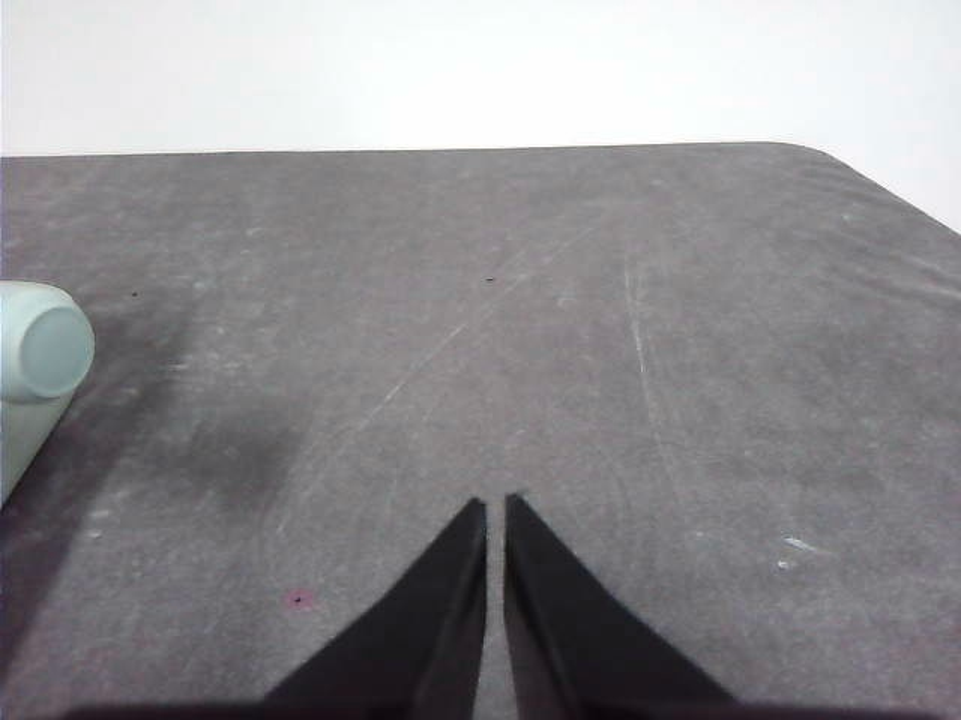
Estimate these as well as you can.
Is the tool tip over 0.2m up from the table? nope
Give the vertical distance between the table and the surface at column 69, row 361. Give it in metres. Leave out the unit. 0.101
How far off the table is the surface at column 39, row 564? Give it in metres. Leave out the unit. 0.000
